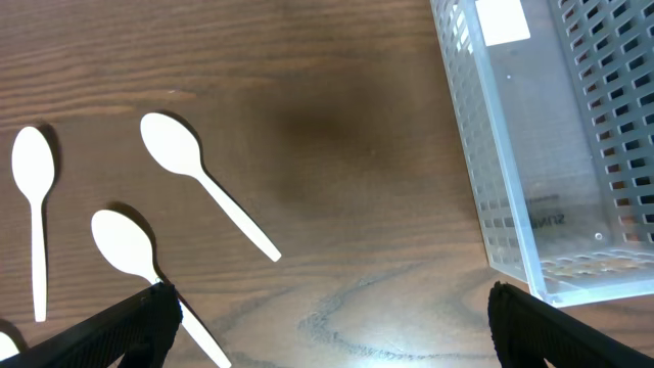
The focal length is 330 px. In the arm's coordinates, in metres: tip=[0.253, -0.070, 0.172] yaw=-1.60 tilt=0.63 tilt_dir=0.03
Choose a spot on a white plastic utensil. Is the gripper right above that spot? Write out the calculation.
White plastic utensil: pixel (33, 163)
Where the gripper would land: (337, 262)
Error right in the image ≈ -0.277 m
Error up in the image ≈ 0.084 m
Image right, in the arm's axes = (cos(yaw), sin(yaw)) = (cos(-1.60), sin(-1.60)) = (-0.029, -1.000)
Image up, in the arm's axes = (-sin(yaw), cos(yaw)) = (1.000, -0.029)
Move = error right · image right + error up · image up = -0.277 · (-0.029, -1.000) + 0.084 · (1.000, -0.029) = (0.092, 0.275) m
Target = tip + move = (0.253, -0.070) + (0.092, 0.275) = (0.345, 0.205) m
Length of the move = √(0.092² + 0.275²) = 0.290 m
Lined up (within 0.02 m)? 0.290 ≥ 0.02, so no
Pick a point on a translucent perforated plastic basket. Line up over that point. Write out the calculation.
Translucent perforated plastic basket: pixel (553, 85)
Where the gripper would land: (337, 262)
Error right in the image ≈ 0.186 m
Error up in the image ≈ 0.152 m
Image right, in the arm's axes = (cos(yaw), sin(yaw)) = (cos(-1.60), sin(-1.60)) = (-0.029, -1.000)
Image up, in the arm's axes = (-sin(yaw), cos(yaw)) = (1.000, -0.029)
Move = error right · image right + error up · image up = 0.186 · (-0.029, -1.000) + 0.152 · (1.000, -0.029) = (0.147, -0.190) m
Target = tip + move = (0.253, -0.070) + (0.147, -0.190) = (0.400, -0.260) m
Length of the move = √(0.147² + (-0.190)²) = 0.240 m
Lined up before moving (within 0.02 m)? 0.240 ≥ 0.02, so no
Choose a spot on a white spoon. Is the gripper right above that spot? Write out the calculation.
White spoon: pixel (169, 139)
Where the gripper would land: (337, 262)
Error right in the image ≈ -0.151 m
Error up in the image ≈ 0.106 m
Image right, in the arm's axes = (cos(yaw), sin(yaw)) = (cos(-1.60), sin(-1.60)) = (-0.029, -1.000)
Image up, in the arm's axes = (-sin(yaw), cos(yaw)) = (1.000, -0.029)
Move = error right · image right + error up · image up = -0.151 · (-0.029, -1.000) + 0.106 · (1.000, -0.029) = (0.110, 0.148) m
Target = tip + move = (0.253, -0.070) + (0.110, 0.148) = (0.363, 0.078) m
Length of the move = √(0.110² + 0.148²) = 0.184 m
Lined up (within 0.02 m)? 0.184 ≥ 0.02, so no
